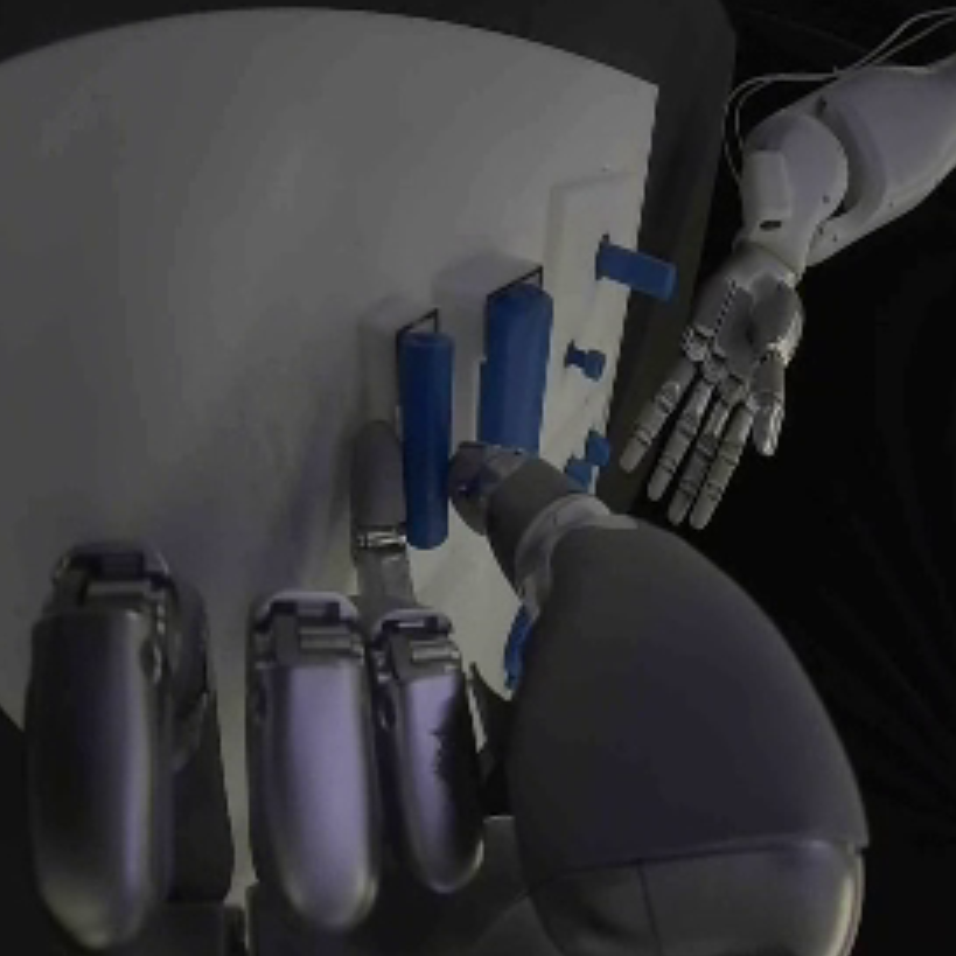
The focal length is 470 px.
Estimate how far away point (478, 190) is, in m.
0.14
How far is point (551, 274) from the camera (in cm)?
19.8
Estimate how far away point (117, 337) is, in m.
0.07
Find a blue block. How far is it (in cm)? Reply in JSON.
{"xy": [509, 355], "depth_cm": 14.6}
